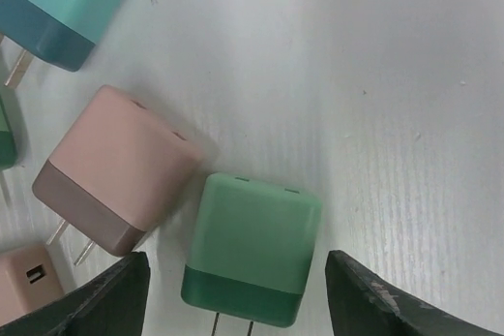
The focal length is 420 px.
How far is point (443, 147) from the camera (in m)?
0.15
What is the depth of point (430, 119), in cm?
15.0
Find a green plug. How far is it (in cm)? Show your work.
Pixel: (257, 224)
Edges: (236, 316), (268, 183)
Span in pixels = sqrt((268 - 236)^2 + (316 - 183)^2) = 137 px
True span ≈ 4.5 cm
Depth = focal length * true span / span in pixels = 420 * 4.5 / 137 = 13.8 cm
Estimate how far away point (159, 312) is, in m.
0.17
